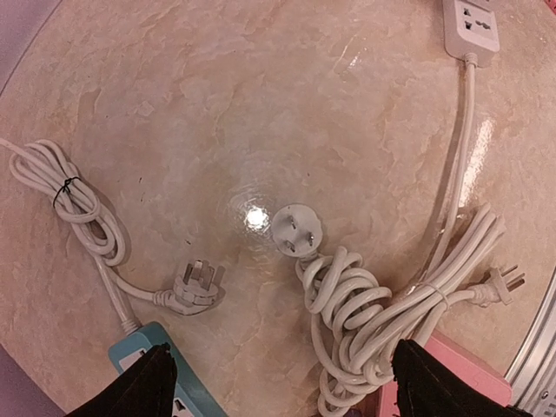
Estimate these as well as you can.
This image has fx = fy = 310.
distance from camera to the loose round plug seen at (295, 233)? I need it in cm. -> About 19.9 cm.
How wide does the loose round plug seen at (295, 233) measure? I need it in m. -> I'd put it at 0.035 m.
